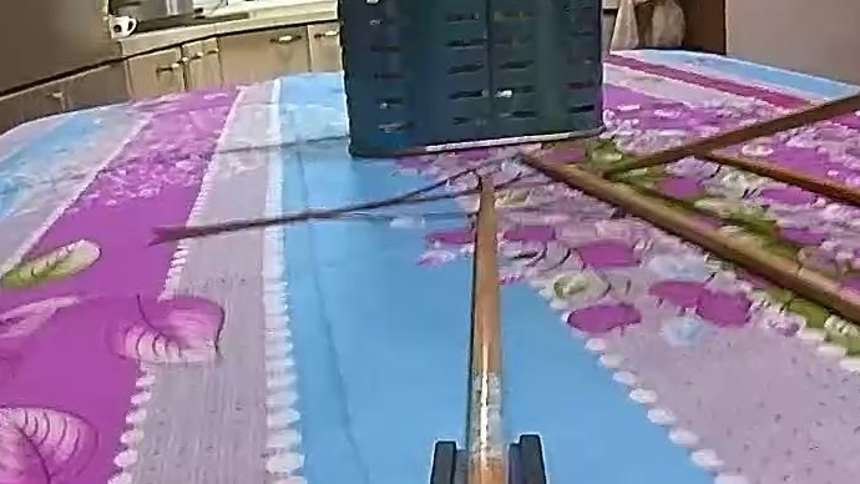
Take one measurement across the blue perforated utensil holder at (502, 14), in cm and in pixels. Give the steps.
Actual span ≈ 14.0 cm
Opposite edges: (340, 26), (600, 7)
Span in the image = √((600 - 340)² + (26 - 7)²) = 261 px
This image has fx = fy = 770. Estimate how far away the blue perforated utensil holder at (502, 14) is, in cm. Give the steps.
Distance = focal length × actual span / span in the image = 770 × 14.0 / 261 = 41.3 cm
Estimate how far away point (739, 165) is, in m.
0.35
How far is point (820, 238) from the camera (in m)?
0.25
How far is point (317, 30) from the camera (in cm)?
314.5
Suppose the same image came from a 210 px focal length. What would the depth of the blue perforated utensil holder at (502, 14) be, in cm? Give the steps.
Distance = focal length × actual span / span in the image = 210 × 14.0 / 261 = 11.3 cm
